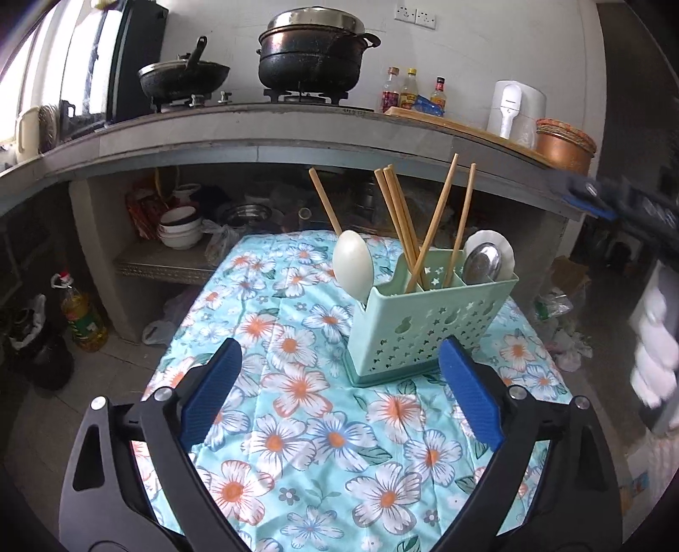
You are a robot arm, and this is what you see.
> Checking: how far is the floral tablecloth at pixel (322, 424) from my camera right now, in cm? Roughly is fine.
~23 centimeters.
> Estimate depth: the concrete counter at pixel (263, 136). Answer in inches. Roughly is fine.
~17 inches.
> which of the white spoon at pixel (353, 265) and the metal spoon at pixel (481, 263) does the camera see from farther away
The metal spoon.
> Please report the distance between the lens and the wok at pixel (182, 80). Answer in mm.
~479 millimeters.
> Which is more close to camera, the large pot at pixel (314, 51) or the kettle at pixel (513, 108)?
The large pot.
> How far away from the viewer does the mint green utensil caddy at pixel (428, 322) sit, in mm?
~245 millimeters.
